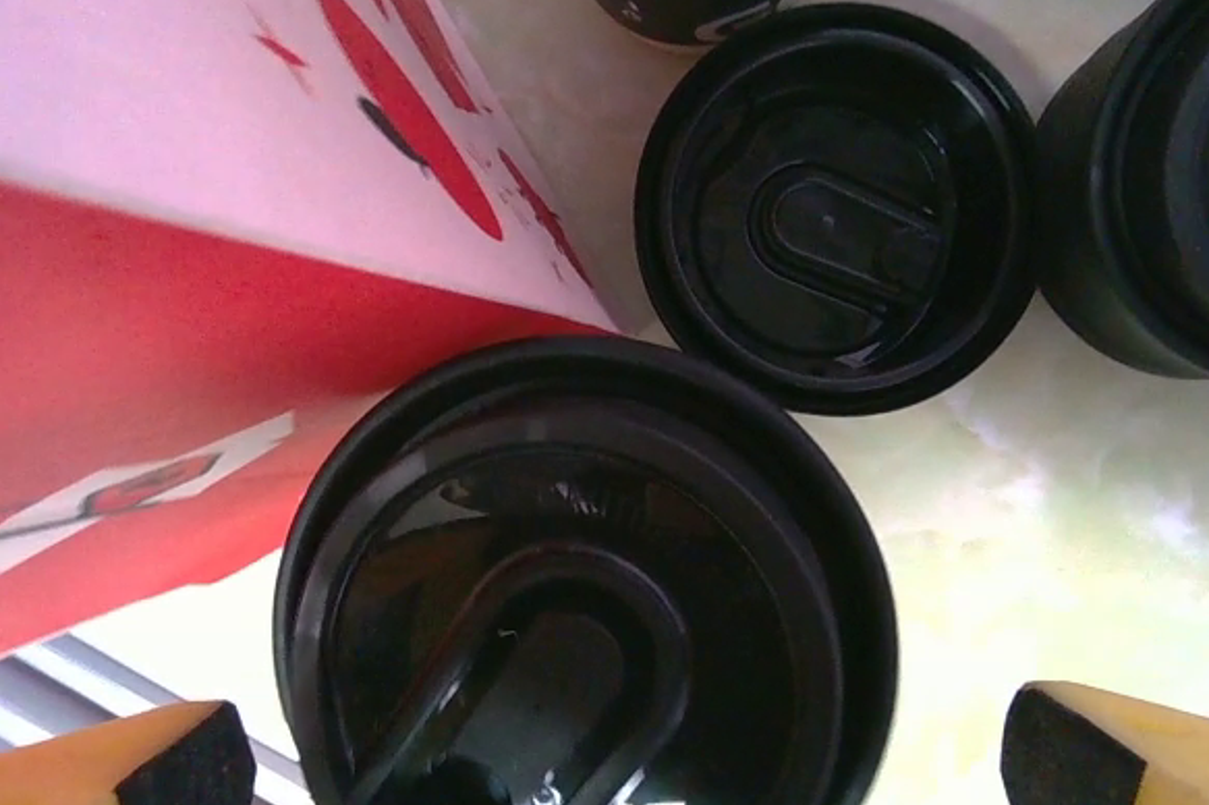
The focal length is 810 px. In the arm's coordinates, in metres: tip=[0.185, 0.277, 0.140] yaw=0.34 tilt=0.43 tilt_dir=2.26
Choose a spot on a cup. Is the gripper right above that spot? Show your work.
Cup: at (585, 621)
Where the gripper would land: (630, 718)
Gap right in the image ≈ -0.005 m
Gap up in the image ≈ 0.011 m
Image right, in the arm's axes = (cos(yaw), sin(yaw)) = (cos(0.34), sin(0.34)) = (0.943, 0.333)
Image up, in the arm's axes = (-sin(yaw), cos(yaw)) = (-0.333, 0.943)
Move = gap right * image right + gap up * image up = -0.005 * (0.943, 0.333) + 0.011 * (-0.333, 0.943) = (-0.008, 0.009) m
New position = tip + move = (0.185, 0.277) + (-0.008, 0.009) = (0.177, 0.286) m
Distance to move = sqrt((-0.008)^2 + 0.009^2) = 0.012 m
Lined up (within 0.02 m)? 0.012 < 0.02, so yes
